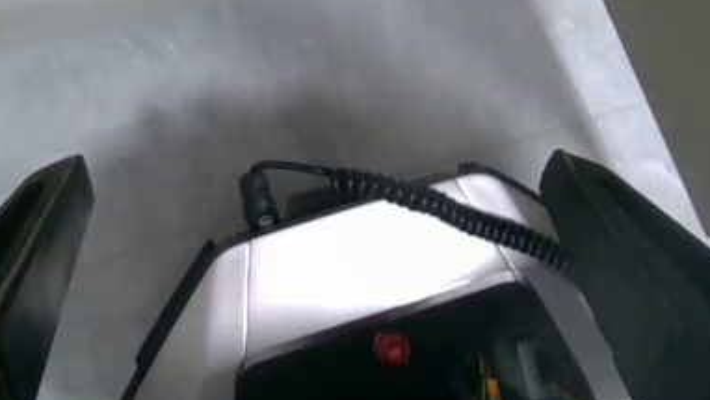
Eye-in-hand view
Q1. How far away from the viewer does the spot at (380, 274) sit?
A1. approximately 48.8 centimetres

Q2. What's the spatial distance between the spot at (380, 274) and the spot at (287, 54)?
A2. approximately 32.0 centimetres

Q3. Any idea how far the spot at (385, 397) is from the spot at (428, 350)?
A3. approximately 5.6 centimetres

Q4. which is nearer, the spot at (385, 397) or the spot at (523, 166)
A4. the spot at (385, 397)

Q5. Please give distance of the spot at (119, 205) from the spot at (523, 166).
A5. approximately 48.6 centimetres

Q6. The spot at (428, 350) is how far from the camera?
A6. approximately 52.4 centimetres

Q7. Range to the spot at (119, 205)?
A7. approximately 65.4 centimetres

Q8. What is the depth value of the spot at (175, 93)?
A8. approximately 66.1 centimetres

